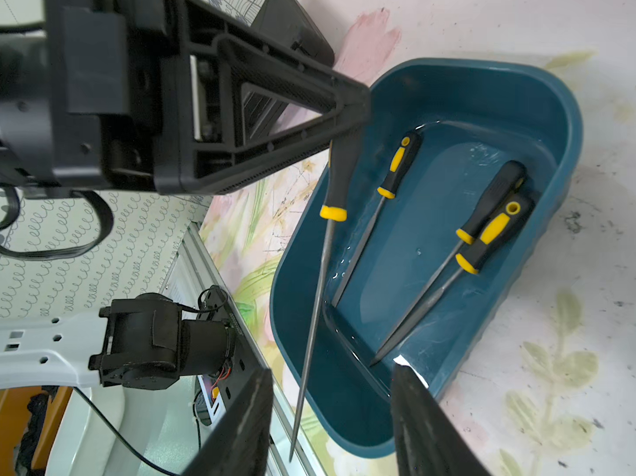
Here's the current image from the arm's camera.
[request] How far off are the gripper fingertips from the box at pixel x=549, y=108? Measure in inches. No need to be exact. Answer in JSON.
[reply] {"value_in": 7}
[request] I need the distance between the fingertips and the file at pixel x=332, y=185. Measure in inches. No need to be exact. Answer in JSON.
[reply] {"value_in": 3}
